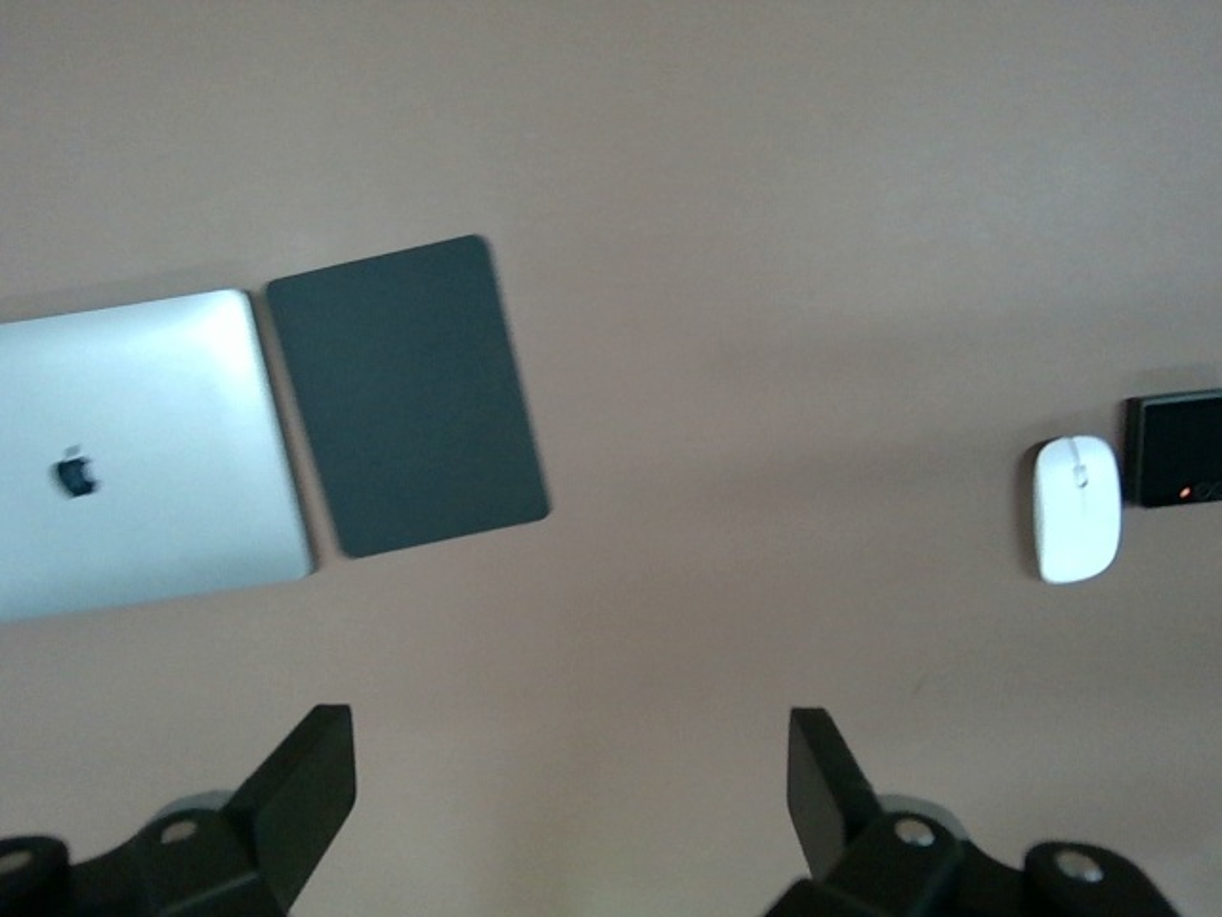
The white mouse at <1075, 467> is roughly 6 centimeters across.
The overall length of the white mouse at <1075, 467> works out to 11 centimeters.
